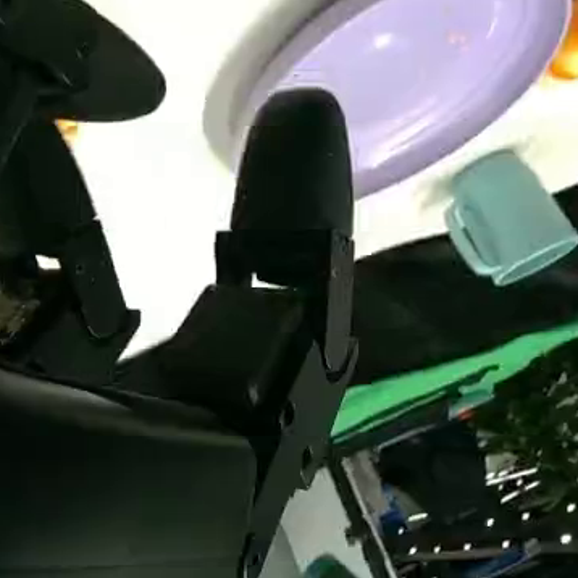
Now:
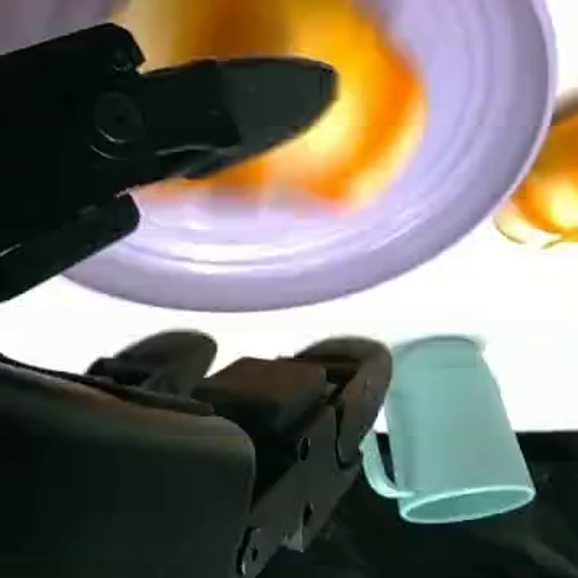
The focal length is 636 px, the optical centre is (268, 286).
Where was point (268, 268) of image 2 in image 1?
[386, 157]
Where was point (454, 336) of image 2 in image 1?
[497, 151]
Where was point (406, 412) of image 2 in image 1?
[478, 215]
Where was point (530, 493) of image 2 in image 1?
[576, 240]
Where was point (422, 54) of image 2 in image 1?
[483, 9]
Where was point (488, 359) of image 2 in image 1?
[525, 158]
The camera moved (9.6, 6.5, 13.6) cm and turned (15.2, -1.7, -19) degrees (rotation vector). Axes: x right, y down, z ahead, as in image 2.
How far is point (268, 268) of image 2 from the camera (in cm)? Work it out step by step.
Match in image 1: (386, 157)
Lens distortion: small
Without the rotation = (386, 157) rotated by (-15.2, 1.7, 19) degrees = (412, 372)
Disparity in x = 412 - 268 = 144 px
Pixels from centre = 412 - 268 = 144 px
Depth = (focal length * move right - pixels from centre * move ahead) / disparity = (636 * 9.6 - 144 * 13.6) / 144 = (6105.6 - 1958.4) / 144 = 4147.2 / 144 = 28.8 cm
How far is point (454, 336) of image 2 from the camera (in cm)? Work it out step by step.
Match in image 1: (497, 151)
Lens distortion: small
Without the rotation = (497, 151) rotated by (-15.2, 1.7, 19) degrees = (521, 403)
Disparity in x = 521 - 454 = 67 px
Pixels from centre = 521 - 268 = 253 px
Depth = (focal length * move right - pixels from centre * move ahead) / disparity = (636 * 9.6 - 253 * 13.6) / 67 = (6105.6 - 3440.8) / 67 = 2664.8 / 67 = 39.8 cm
